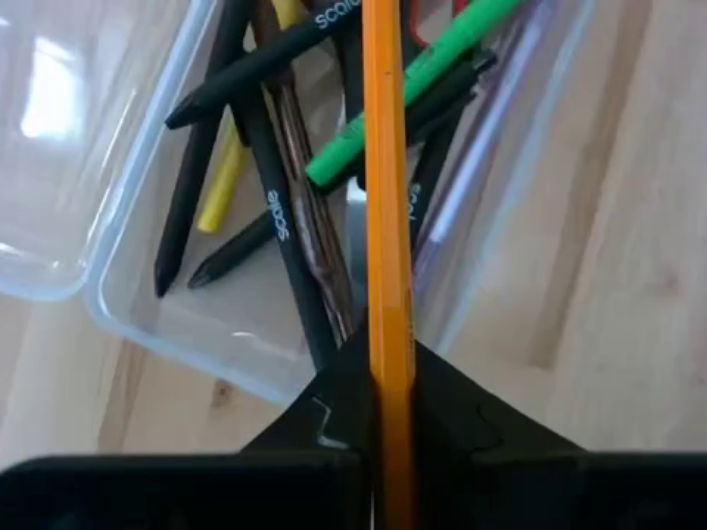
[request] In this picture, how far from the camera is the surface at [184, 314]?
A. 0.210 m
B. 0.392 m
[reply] A
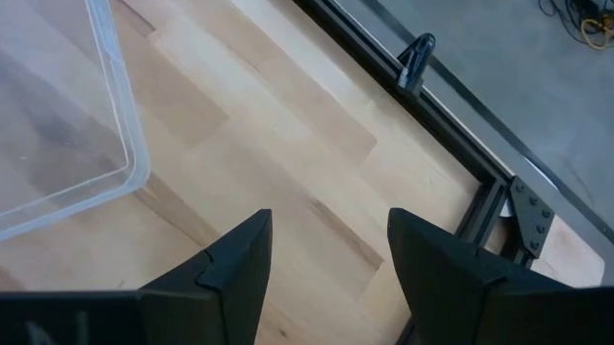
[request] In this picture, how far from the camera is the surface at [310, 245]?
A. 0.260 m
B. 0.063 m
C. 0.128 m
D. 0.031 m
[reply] A
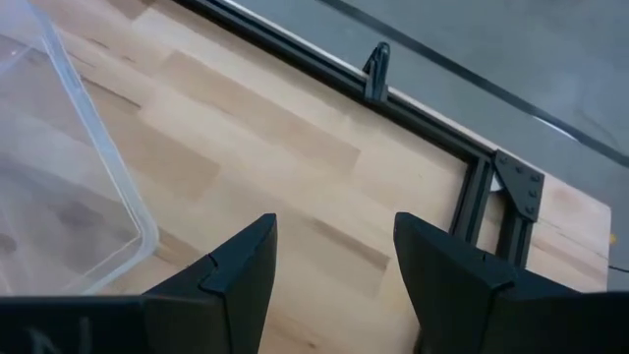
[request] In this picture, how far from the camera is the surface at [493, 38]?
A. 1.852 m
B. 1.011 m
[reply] A
